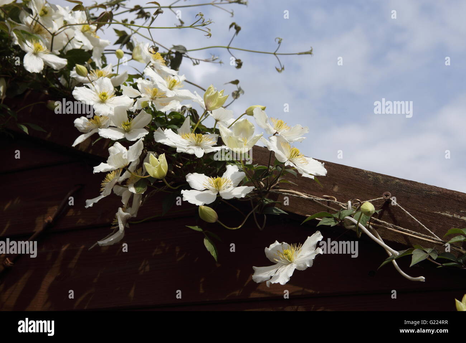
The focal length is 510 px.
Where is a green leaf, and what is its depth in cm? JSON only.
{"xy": [399, 256], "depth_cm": 43.7}
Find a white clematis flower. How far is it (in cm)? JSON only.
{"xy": [215, 187], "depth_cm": 45.6}
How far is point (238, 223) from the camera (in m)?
0.523
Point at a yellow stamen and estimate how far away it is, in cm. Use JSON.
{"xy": [197, 138], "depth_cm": 48.8}
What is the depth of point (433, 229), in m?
0.465
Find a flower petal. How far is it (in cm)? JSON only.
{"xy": [198, 196], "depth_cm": 45.6}
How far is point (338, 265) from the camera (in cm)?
48.3
